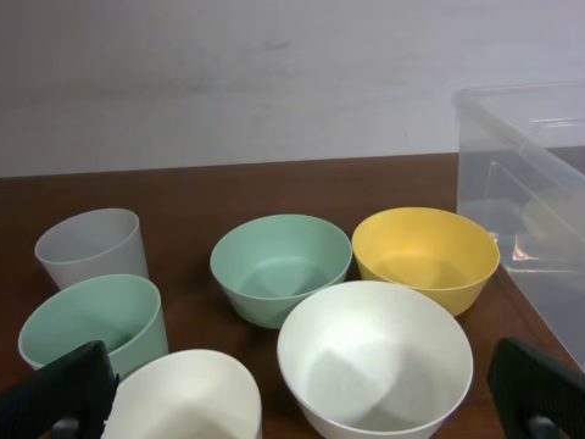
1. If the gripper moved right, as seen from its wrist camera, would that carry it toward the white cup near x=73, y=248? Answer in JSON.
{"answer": "no"}
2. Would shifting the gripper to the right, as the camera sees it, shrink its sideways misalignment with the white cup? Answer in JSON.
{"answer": "no"}
